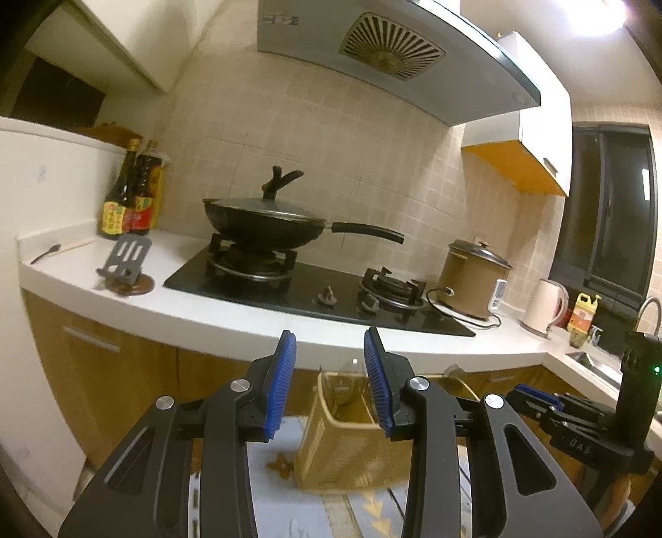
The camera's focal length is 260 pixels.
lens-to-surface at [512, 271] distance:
116 cm
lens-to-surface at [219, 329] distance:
33 cm
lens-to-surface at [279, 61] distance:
70 cm
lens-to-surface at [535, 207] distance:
104 cm
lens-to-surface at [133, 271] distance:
30 cm
